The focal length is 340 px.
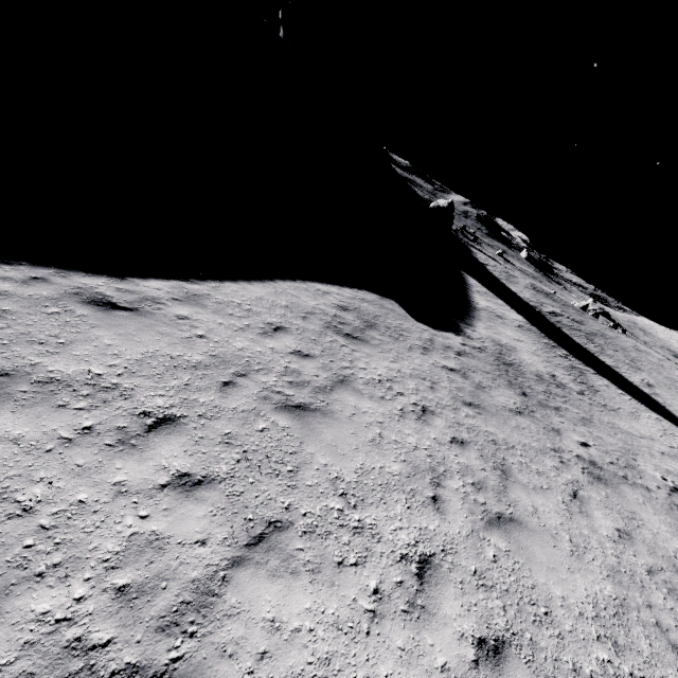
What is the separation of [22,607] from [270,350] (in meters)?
5.25

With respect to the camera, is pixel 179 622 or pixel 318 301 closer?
pixel 179 622

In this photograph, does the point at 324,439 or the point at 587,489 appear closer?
the point at 324,439

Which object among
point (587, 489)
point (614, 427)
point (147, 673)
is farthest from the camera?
point (614, 427)

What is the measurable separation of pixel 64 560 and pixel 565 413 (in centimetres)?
1549

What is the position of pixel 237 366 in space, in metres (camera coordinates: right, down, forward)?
(-1.97, 0.53, 6.60)

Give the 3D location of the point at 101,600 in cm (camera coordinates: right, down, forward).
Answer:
(-215, 236, 306)

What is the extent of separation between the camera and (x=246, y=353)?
7074 millimetres

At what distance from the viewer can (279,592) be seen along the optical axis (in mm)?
3658

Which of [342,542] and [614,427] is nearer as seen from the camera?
[342,542]

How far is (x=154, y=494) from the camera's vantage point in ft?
13.2

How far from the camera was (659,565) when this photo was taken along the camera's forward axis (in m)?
7.12

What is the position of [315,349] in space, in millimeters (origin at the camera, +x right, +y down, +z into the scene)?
(-598, 252, 8500)

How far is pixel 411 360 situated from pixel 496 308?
59.1 ft

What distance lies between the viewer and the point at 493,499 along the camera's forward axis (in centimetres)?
652

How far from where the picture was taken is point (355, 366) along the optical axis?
8.70m

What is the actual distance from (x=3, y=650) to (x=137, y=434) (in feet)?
7.38

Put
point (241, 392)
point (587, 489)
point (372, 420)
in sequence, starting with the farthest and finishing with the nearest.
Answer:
point (587, 489) → point (372, 420) → point (241, 392)

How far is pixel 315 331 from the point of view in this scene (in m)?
9.33

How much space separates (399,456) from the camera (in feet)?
20.9

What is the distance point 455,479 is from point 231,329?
220 inches

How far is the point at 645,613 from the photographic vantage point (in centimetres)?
567

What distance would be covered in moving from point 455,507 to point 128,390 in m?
5.63
